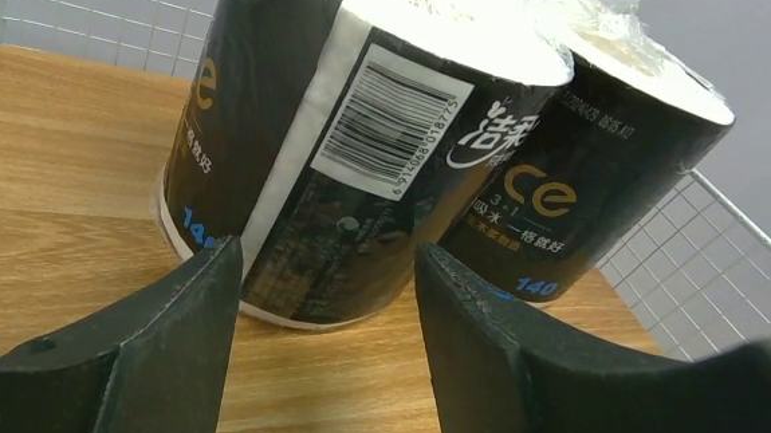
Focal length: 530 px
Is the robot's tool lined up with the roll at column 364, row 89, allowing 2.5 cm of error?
no
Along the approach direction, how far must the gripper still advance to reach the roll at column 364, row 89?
approx. 1.1 cm
